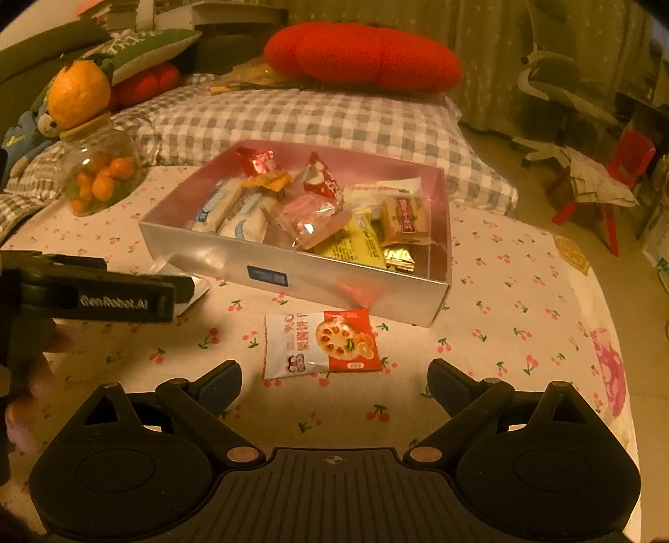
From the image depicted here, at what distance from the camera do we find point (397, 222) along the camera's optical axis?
25.2 cm

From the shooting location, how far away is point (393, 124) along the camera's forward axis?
365 millimetres

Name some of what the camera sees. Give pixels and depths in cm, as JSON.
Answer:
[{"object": "red cushion", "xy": [360, 57], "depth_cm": 37.7}, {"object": "pink packet", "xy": [312, 219], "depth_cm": 21.7}]

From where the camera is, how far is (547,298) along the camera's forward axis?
0.252 m

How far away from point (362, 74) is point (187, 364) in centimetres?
46.9

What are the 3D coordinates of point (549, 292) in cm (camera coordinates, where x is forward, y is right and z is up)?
(25.9, 21.4, -0.4)

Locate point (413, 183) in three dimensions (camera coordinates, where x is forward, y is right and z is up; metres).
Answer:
(0.310, 0.082, 0.110)

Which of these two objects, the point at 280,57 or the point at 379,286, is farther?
the point at 280,57

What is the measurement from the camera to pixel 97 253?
27.4 centimetres

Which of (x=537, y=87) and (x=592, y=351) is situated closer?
(x=592, y=351)

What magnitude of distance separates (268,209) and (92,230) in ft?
0.810

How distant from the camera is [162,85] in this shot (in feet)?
1.959

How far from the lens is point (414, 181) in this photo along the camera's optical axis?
0.313m

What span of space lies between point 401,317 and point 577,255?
0.286 m

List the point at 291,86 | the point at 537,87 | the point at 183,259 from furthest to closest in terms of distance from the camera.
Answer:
the point at 537,87 → the point at 291,86 → the point at 183,259

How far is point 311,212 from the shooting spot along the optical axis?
0.726ft

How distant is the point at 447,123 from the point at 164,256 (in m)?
0.432

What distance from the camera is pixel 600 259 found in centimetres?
84.8
